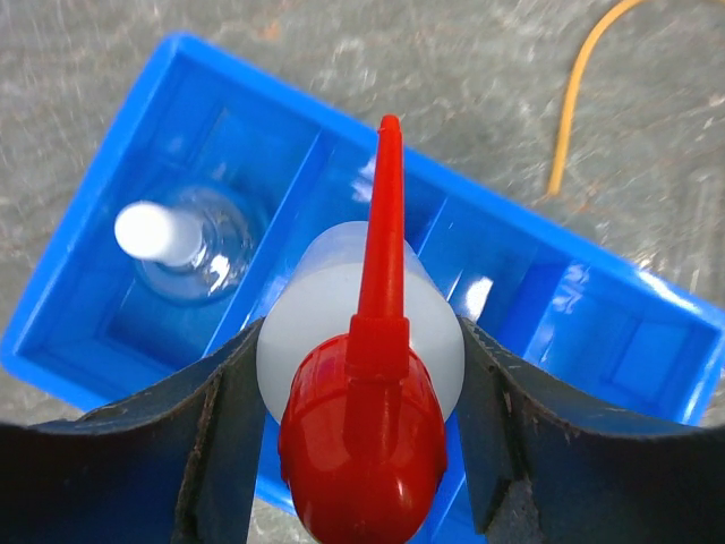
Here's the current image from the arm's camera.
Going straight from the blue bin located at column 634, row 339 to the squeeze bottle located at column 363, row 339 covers 0.286 m.
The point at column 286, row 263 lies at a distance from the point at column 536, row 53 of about 0.237 m.
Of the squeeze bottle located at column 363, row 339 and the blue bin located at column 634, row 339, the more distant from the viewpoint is the blue bin.
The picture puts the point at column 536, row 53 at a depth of 0.322 m.
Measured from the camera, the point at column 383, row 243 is 0.099 m away.
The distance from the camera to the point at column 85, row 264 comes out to 0.244 m.
